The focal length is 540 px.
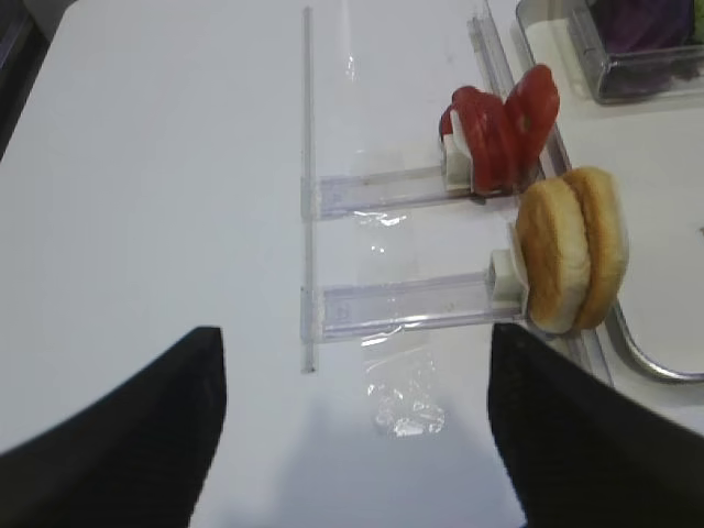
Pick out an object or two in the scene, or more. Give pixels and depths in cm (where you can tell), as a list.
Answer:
- tomato slices (502,120): 38.1 cm
- clear plastic rail (400,307)
- bun halves (572,264): 28.5 cm

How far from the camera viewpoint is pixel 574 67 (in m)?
0.477

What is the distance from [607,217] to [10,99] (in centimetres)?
58.5

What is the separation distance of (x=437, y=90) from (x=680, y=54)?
188 mm

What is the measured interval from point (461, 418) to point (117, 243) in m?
0.299

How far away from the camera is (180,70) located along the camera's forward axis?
1.812 feet

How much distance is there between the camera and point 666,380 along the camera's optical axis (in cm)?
32.0

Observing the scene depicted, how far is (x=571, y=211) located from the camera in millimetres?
292

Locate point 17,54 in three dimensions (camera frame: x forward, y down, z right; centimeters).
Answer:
(59.6, -20.3, -36.9)

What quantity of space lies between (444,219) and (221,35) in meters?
0.336

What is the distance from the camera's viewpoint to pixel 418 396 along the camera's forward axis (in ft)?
1.116

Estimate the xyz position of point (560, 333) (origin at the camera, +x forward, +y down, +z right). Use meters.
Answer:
(0.350, 0.061, 0.134)

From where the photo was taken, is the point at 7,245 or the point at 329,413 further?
the point at 7,245

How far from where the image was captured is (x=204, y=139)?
49.2cm

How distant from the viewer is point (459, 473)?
1.028ft

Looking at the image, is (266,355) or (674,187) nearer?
(266,355)

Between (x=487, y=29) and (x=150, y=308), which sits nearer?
(x=150, y=308)

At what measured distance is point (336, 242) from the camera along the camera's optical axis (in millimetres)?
412
